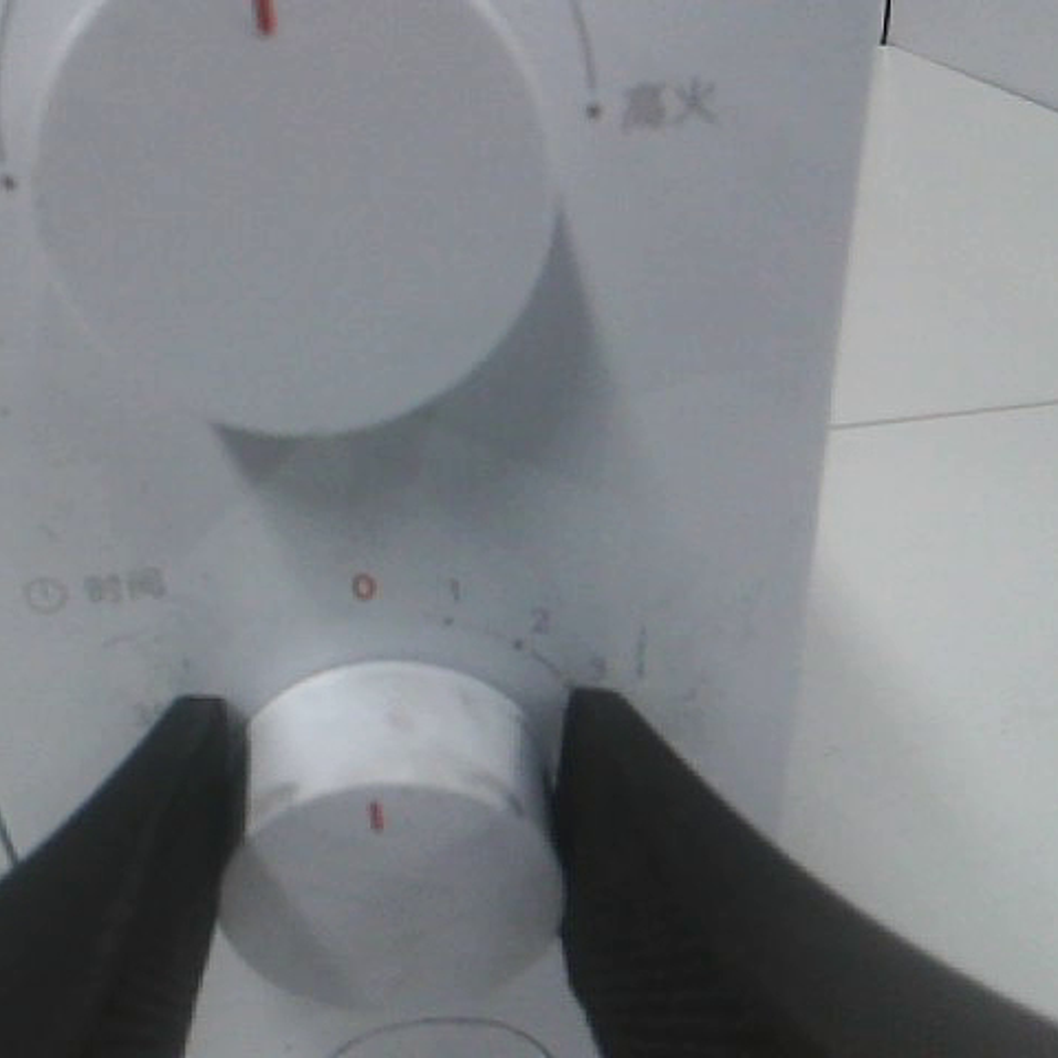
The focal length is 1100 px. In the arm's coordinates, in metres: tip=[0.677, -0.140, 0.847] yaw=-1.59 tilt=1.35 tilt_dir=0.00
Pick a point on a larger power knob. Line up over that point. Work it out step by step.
Larger power knob: at (292, 210)
Where the gripper would land: (385, 771)
Gap right in the image ~ -0.001 m
Gap up in the image ~ -0.008 m (as if seen from straight overhead; perspective puts the point's pixel above the landing spot)
Image right, in the arm's axes = (cos(yaw), sin(yaw)) = (cos(-1.59), sin(-1.59)) = (-0.019, -1.000)
Image up, in the arm's axes = (-sin(yaw), cos(yaw)) = (1.000, -0.019)
Move = gap right * image right + gap up * image up = -0.001 * (-0.019, -1.000) + (-0.008) * (1.000, -0.019) = (-0.008, 0.001) m
Goal = tip + move = (0.677, -0.140) + (-0.008, 0.001) = (0.669, -0.139) m
Length of the move = sqrt((-0.008)**2 + 0.001**2) = 0.008 m
Lined up to begin with (within 0.02 m)? 0.008 < 0.02, so yes
